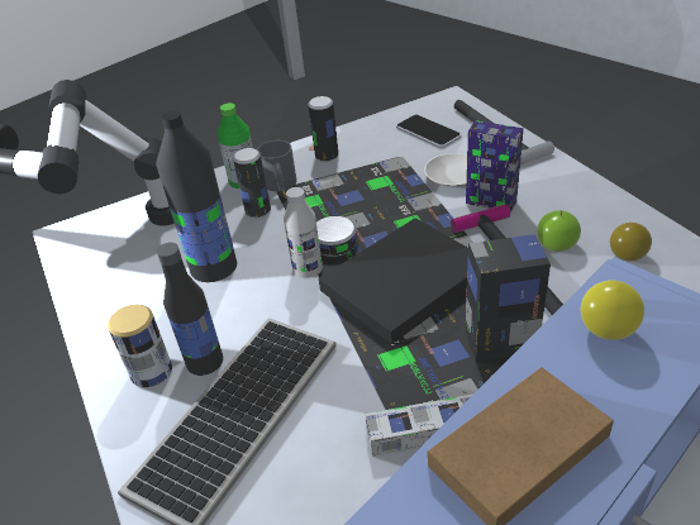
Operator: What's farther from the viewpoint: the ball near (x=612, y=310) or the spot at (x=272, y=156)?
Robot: The spot at (x=272, y=156).
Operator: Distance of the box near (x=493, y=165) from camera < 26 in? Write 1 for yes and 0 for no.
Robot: 0
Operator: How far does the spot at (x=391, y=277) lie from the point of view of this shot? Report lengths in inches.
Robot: 45.6 in.
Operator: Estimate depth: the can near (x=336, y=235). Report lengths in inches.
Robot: 49.2 in.
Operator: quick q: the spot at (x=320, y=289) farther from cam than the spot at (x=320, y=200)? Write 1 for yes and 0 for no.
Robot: 0
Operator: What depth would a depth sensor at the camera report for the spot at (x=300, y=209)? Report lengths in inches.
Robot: 44.9 in.
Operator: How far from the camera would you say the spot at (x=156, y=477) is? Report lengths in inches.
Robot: 36.0 in.
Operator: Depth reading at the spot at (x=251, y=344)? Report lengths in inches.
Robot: 42.9 in.
